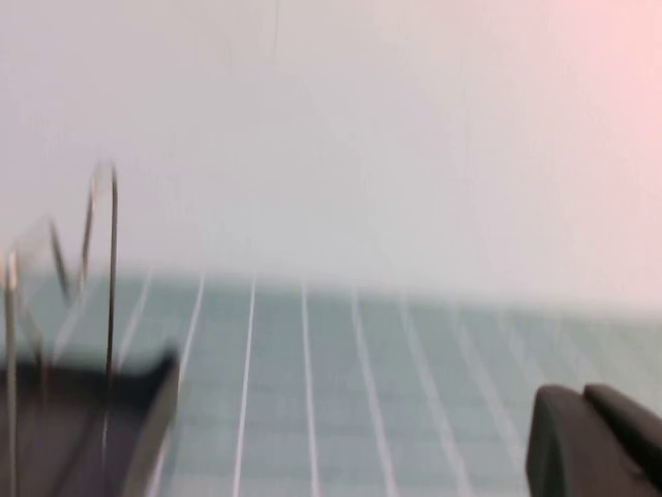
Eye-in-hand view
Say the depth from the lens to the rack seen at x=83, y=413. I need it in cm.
about 42.3 centimetres

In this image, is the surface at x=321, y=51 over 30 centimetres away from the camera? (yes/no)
yes

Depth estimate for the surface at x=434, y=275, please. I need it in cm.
about 63.0 centimetres

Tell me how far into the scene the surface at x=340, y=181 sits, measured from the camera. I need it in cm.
about 58.4 centimetres

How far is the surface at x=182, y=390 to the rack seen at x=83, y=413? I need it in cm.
about 6.9 centimetres

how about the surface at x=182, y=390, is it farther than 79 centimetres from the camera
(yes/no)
no

